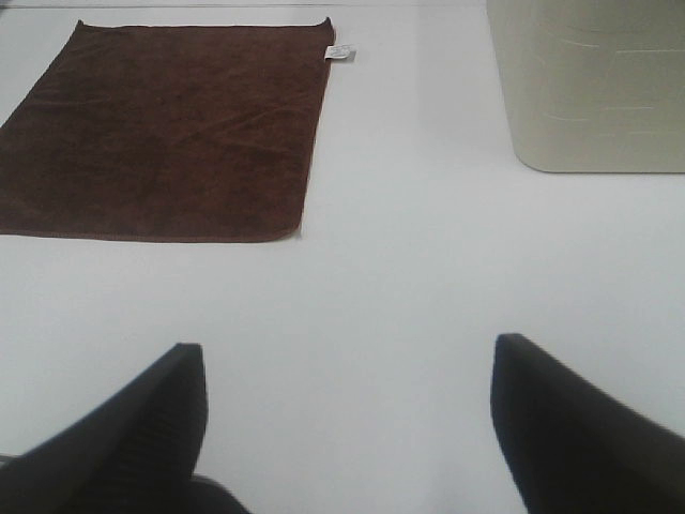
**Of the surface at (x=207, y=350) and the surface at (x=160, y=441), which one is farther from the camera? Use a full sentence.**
Of the surface at (x=160, y=441) and the surface at (x=207, y=350), the camera is farther from the surface at (x=207, y=350).

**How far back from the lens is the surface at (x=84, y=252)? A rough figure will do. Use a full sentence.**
In camera coordinates, the surface at (x=84, y=252) has a depth of 45 cm.

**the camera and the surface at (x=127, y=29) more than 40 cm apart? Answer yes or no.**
Yes.

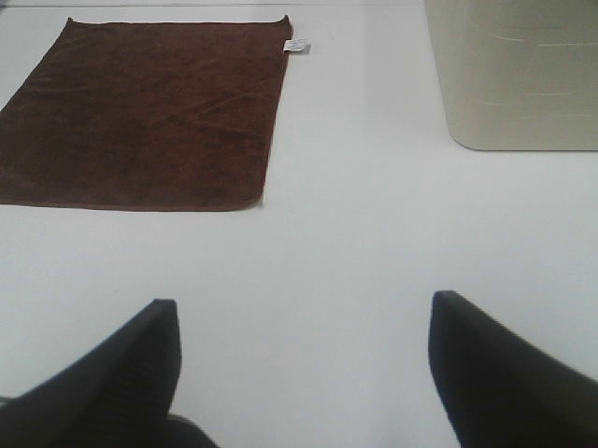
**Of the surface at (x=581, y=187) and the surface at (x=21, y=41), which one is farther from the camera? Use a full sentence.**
Of the surface at (x=21, y=41) and the surface at (x=581, y=187), the camera is farther from the surface at (x=21, y=41).

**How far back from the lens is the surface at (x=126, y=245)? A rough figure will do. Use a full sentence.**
In camera coordinates, the surface at (x=126, y=245) has a depth of 43 cm.

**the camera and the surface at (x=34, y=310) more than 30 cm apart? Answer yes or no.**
Yes.

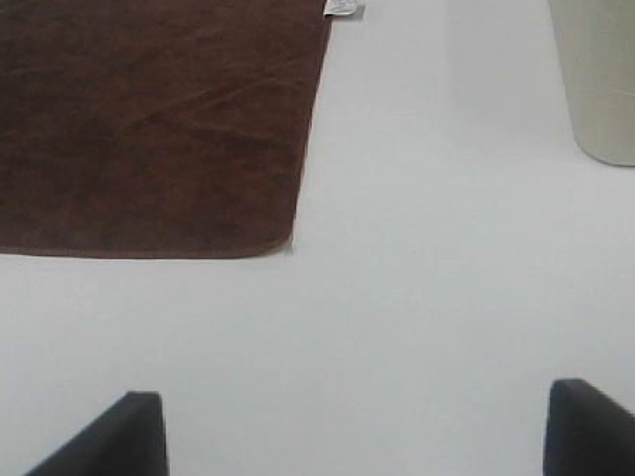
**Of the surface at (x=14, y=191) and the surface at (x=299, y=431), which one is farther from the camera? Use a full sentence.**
Of the surface at (x=299, y=431) and the surface at (x=14, y=191), the camera is farther from the surface at (x=14, y=191).

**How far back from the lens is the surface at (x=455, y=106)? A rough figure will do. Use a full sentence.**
In camera coordinates, the surface at (x=455, y=106) has a depth of 53 cm.

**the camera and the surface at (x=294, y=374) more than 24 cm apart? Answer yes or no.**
Yes.

